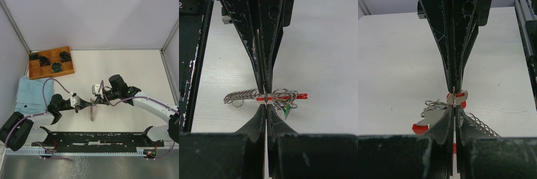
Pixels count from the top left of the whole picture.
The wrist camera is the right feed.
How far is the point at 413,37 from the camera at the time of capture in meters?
0.525

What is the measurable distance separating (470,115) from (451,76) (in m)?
0.169

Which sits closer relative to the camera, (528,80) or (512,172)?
(512,172)

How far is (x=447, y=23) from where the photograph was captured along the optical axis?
0.113 meters

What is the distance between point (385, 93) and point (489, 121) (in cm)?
25.6

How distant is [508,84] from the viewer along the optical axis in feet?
1.065

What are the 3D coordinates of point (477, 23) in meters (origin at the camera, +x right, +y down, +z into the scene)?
(0.032, -0.070, 0.151)

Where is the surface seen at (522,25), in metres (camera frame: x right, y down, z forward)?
(0.245, -0.209, 0.458)

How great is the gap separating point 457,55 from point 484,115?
0.190 metres

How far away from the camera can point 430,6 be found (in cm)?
10.8

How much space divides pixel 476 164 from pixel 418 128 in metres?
0.156

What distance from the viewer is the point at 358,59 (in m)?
0.488

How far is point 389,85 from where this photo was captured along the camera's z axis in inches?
15.12

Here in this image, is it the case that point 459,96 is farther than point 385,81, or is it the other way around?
point 385,81

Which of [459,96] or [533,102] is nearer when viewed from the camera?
[459,96]

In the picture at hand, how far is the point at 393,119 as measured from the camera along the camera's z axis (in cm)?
31.6

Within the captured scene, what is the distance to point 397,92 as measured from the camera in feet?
1.196
